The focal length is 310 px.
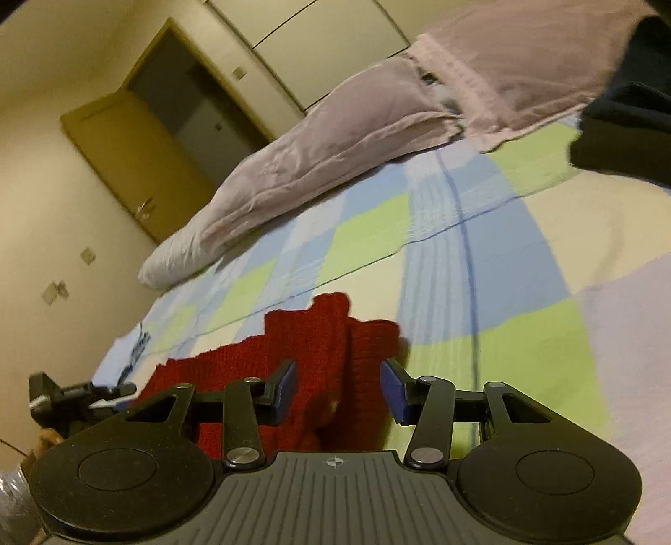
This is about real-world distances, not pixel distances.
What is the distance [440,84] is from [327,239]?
42.1 cm

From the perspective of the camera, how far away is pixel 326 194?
0.701m

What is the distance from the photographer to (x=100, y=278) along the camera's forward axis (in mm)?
1550

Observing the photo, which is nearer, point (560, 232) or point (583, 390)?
point (583, 390)

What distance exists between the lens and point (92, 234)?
1543 mm

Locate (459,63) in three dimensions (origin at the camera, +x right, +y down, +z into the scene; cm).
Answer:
(24.4, -42.6, 43.4)

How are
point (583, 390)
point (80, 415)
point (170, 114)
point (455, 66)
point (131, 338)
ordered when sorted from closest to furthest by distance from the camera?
point (583, 390)
point (80, 415)
point (455, 66)
point (131, 338)
point (170, 114)

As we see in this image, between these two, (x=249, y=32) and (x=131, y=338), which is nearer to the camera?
(x=131, y=338)

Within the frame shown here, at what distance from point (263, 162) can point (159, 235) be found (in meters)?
1.509

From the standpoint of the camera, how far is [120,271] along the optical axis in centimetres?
167.3

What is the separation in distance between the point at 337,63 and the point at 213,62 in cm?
89.2

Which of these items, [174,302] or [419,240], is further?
[174,302]

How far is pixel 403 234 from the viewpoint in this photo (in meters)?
0.383

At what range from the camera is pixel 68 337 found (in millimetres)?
1291

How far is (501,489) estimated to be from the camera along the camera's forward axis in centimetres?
4.2

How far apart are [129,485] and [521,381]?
0.190m

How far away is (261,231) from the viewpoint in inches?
32.77

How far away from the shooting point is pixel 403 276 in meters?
0.319

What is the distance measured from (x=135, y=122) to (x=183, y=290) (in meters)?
1.912

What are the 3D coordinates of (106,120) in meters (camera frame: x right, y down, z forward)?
(-1.703, -1.289, 1.648)

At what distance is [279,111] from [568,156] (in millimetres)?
1965

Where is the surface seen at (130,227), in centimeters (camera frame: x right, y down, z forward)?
(-135.9, -42.2, 177.1)

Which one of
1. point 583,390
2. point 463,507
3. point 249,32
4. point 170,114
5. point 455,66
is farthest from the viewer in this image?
point 170,114
